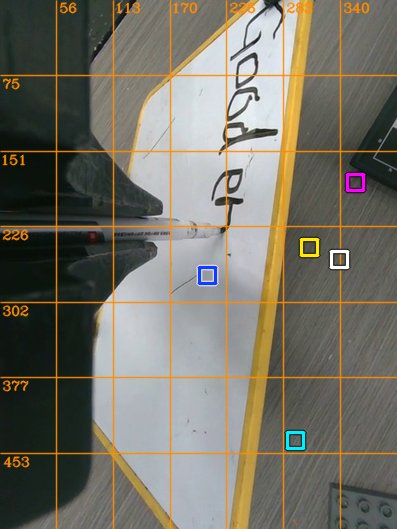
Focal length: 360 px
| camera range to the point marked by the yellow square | 13.2 inches |
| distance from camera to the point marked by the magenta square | 13.2 inches |
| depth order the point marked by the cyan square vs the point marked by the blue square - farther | the point marked by the cyan square |
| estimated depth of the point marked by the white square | 13.0 inches |
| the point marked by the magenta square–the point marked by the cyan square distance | 9.4 inches |
